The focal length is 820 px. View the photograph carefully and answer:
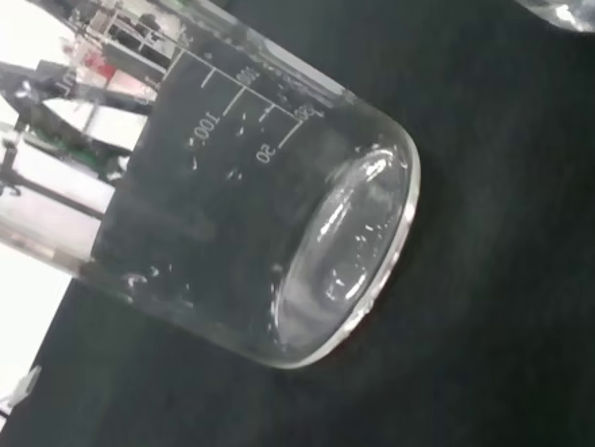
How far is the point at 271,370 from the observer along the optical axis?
0.648ft

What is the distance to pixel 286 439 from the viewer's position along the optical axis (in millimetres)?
174

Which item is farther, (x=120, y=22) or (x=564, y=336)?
(x=120, y=22)

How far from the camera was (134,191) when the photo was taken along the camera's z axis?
0.161m

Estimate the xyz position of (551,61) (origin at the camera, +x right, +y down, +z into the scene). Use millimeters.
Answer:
(48, -31, 153)

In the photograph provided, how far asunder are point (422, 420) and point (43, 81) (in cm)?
8.7

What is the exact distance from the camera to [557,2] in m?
0.133

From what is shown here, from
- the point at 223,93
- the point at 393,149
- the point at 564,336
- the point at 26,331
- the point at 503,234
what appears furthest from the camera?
the point at 26,331

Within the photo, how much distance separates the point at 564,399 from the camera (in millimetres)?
109

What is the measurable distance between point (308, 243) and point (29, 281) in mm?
1972

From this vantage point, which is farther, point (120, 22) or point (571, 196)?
point (120, 22)

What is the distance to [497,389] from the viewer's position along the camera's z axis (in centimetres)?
12.2

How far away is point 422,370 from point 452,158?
4.8cm

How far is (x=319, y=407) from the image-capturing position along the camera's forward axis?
0.168 m

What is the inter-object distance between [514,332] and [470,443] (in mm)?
18

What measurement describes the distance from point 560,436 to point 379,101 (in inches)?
5.13

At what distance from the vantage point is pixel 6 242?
160 millimetres

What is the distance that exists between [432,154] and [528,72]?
1.13 inches

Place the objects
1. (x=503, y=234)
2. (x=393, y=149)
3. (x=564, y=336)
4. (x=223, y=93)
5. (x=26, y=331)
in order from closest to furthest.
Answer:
(x=564, y=336) < (x=503, y=234) < (x=223, y=93) < (x=393, y=149) < (x=26, y=331)

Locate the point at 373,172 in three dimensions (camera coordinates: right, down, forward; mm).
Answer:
(17, -11, 180)

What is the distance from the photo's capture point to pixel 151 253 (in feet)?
0.548

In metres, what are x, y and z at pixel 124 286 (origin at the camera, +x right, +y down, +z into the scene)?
(-0.035, 0.013, 0.169)
